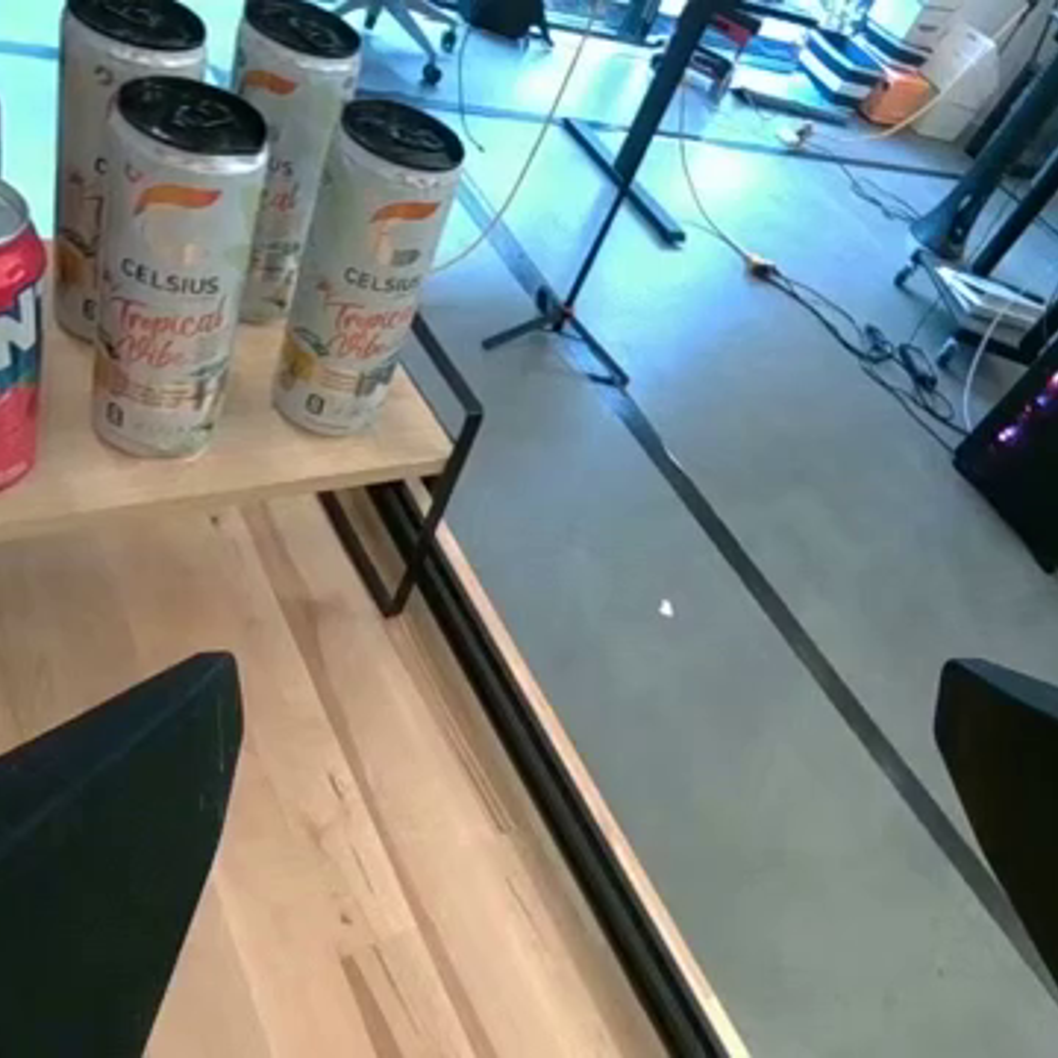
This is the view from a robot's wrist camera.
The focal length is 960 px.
Input: Tell me how wide the dark-topped can at (392, 174) is.
Output: 50 mm.
Input: how long is the dark-topped can at (392, 174) actually, not in the image
Output: 159 mm.
